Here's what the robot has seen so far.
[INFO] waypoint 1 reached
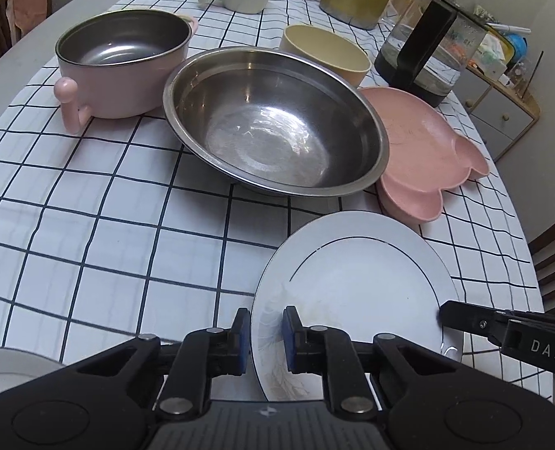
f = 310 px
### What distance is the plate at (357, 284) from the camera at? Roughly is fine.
19 centimeters.

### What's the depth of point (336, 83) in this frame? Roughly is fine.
28 centimeters.

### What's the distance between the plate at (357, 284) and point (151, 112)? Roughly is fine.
23 centimeters.

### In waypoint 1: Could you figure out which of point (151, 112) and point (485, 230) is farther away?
Point (485, 230).

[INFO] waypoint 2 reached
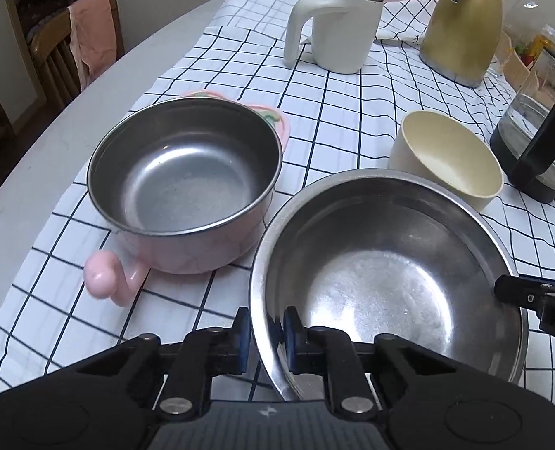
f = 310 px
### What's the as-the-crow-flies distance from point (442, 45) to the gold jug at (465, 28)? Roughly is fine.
6 centimeters.

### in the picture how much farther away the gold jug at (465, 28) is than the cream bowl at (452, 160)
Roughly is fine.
10 centimeters.

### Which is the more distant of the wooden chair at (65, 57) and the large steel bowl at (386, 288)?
The wooden chair.

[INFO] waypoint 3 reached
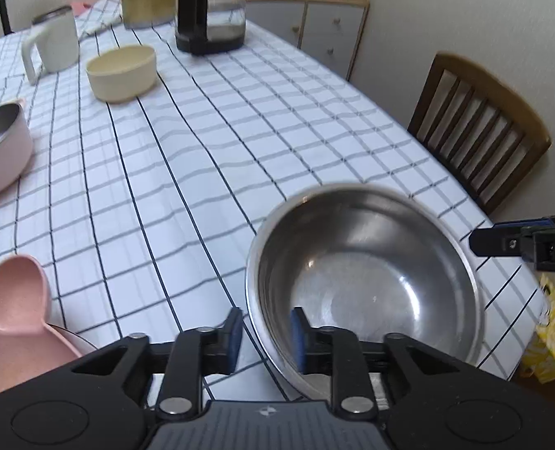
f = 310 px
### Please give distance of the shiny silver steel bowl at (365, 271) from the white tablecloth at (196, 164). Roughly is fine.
20 centimeters.

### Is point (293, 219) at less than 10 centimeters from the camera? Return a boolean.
False

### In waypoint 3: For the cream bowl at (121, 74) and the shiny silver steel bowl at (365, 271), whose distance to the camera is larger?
The cream bowl.

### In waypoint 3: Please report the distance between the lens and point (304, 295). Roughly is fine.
25 centimeters.

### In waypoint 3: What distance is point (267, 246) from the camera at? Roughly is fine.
21 centimeters.

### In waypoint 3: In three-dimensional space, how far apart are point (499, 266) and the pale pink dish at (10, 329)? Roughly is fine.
48 centimeters.

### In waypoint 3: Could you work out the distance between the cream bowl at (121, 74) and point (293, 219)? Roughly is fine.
32 centimeters.

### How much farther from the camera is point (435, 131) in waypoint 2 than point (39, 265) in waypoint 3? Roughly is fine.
11 centimeters.

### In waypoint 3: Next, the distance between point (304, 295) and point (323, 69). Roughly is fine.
43 centimeters.

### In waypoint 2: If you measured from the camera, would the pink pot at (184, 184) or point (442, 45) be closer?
The pink pot at (184, 184).

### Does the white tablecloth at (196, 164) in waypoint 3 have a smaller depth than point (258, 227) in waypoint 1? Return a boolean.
False

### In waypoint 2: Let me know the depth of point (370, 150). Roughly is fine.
30 centimeters.

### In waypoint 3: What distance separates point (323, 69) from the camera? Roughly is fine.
50 centimeters.

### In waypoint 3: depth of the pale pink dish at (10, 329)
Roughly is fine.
16 centimeters.

